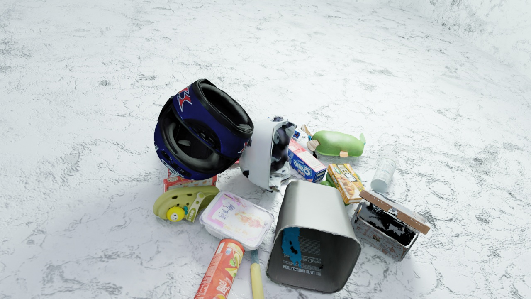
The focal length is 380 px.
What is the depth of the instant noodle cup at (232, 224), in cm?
101.7
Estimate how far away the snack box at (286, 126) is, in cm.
137.7
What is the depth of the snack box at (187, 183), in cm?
109.2
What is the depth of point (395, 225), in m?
0.95
